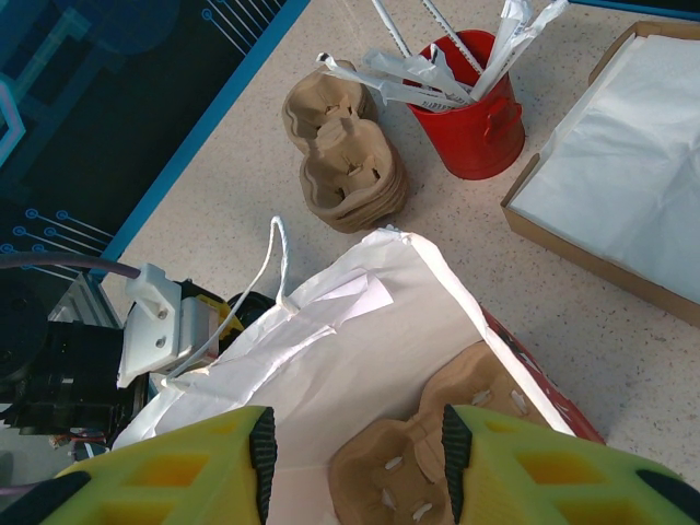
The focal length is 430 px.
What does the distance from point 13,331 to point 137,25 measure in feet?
2.09

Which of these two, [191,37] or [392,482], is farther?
[191,37]

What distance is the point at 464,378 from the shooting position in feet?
1.20

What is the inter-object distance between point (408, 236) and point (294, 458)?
24.7cm

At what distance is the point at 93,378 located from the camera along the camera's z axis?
283 mm

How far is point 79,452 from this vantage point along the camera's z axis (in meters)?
0.63

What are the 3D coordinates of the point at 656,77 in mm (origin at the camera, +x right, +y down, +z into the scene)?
(260, -162, 361)

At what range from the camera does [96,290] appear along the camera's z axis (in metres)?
0.78

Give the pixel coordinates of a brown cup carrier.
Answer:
(438, 461)

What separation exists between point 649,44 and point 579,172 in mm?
132

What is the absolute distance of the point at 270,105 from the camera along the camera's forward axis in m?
0.70

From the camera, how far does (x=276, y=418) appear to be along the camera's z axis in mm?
287

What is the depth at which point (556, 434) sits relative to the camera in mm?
73

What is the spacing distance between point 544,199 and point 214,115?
625 millimetres

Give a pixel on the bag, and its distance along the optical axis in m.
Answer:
(328,383), 0.296 m

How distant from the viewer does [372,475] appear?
1.289 feet

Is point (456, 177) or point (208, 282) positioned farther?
point (208, 282)

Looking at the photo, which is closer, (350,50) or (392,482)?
(392,482)

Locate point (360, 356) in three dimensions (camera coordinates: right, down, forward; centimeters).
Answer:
(0.6, 6.1, 29.3)
